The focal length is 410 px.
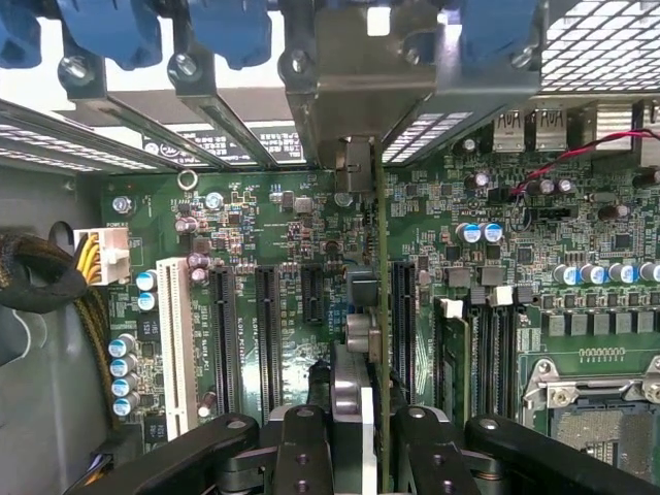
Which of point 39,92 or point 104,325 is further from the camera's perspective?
point 104,325

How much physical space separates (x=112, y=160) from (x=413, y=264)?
12.5 centimetres

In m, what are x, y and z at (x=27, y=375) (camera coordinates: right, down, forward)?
(-0.110, 0.045, 0.146)

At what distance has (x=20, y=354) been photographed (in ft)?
0.457

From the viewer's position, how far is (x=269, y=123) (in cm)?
10.4

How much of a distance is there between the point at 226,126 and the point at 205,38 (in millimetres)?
37

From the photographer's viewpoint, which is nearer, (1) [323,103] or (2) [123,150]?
(1) [323,103]

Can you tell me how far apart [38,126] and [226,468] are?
89 mm

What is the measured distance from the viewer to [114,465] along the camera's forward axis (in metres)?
0.168

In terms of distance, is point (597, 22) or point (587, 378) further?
point (587, 378)

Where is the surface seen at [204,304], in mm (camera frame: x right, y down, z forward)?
(-57, 24, 184)

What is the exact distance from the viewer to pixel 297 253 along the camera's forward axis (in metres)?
0.185

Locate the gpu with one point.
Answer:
(364, 309)

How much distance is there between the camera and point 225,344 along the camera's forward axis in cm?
18.5

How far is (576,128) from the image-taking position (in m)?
0.165

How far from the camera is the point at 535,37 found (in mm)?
73

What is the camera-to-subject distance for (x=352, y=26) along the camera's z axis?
0.072m

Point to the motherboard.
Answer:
(310, 236)

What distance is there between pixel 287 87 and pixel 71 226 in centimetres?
14.1
